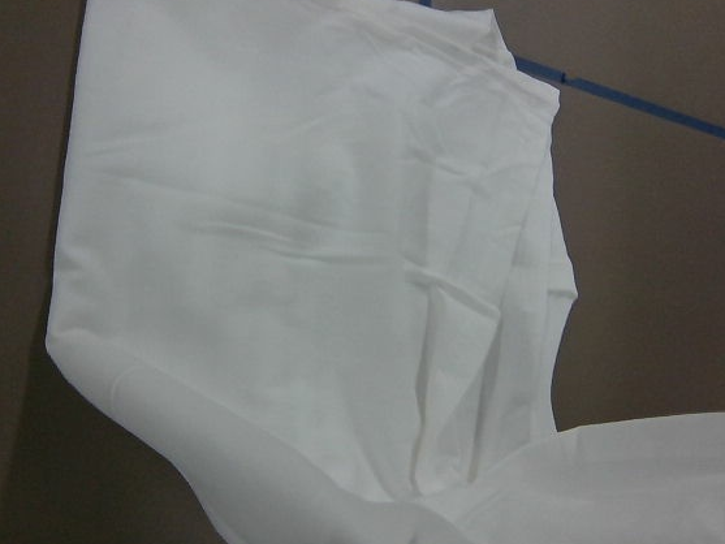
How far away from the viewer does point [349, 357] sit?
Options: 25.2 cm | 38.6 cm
38.6 cm

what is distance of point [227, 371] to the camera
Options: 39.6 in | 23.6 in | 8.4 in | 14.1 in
14.1 in

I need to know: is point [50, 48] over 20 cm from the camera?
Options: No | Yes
Yes

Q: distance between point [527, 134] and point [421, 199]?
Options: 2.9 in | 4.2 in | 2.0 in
4.2 in

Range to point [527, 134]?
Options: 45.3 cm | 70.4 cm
45.3 cm

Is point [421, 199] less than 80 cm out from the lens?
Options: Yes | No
Yes

